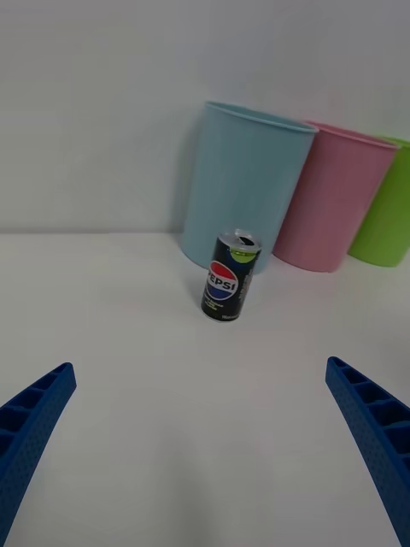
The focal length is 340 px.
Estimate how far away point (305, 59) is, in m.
0.537
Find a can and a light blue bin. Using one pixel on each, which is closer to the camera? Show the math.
Can: pixel (229, 278), depth ≈ 38.2 cm
Light blue bin: pixel (246, 192), depth ≈ 45.0 cm
Compare the depths: 38.2 < 45.0
Closer: can
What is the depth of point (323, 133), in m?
0.491
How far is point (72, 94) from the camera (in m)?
0.443
